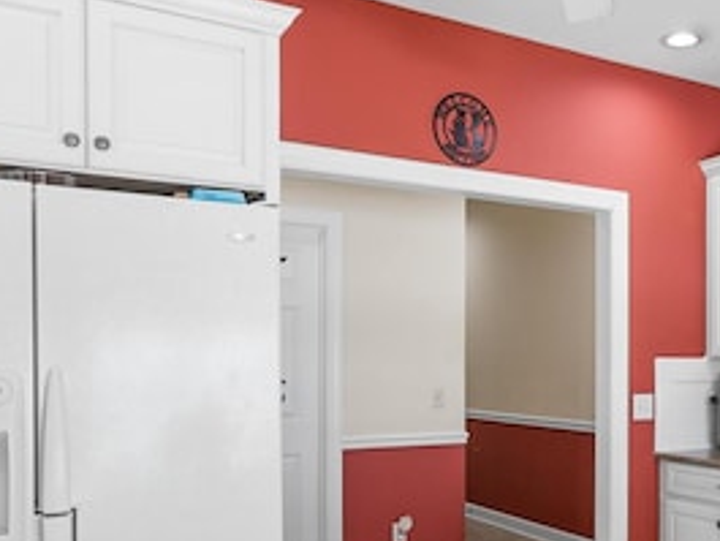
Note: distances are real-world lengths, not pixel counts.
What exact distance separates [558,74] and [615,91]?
0.31m

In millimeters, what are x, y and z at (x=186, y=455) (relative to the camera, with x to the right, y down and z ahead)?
(-420, 466, 2269)

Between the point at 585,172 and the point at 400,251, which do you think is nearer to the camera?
the point at 585,172

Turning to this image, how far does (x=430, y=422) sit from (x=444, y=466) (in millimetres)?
267

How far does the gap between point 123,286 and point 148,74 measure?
0.55 m

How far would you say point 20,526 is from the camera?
2.11 meters

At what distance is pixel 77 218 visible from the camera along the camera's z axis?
223 centimetres

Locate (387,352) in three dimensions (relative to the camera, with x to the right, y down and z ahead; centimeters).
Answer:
(17, 48, 510)

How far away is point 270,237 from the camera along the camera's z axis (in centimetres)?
242

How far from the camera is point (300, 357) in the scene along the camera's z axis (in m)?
4.91

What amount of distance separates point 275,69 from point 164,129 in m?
0.35

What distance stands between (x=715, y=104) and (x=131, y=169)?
9.65 feet

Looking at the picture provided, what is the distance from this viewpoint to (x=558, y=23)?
356 centimetres

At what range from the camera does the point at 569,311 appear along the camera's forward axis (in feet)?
19.5

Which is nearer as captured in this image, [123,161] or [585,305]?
[123,161]

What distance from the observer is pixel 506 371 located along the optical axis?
6.69 metres

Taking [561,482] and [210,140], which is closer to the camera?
[210,140]

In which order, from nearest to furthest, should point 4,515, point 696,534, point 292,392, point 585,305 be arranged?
point 4,515, point 696,534, point 292,392, point 585,305

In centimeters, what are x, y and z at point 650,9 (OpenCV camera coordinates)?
(111, -98, 335)

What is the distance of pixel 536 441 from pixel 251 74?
438 cm

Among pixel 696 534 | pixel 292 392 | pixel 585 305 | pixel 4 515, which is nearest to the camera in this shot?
pixel 4 515

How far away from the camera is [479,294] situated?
23.5 feet

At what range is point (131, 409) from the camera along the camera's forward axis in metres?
2.23
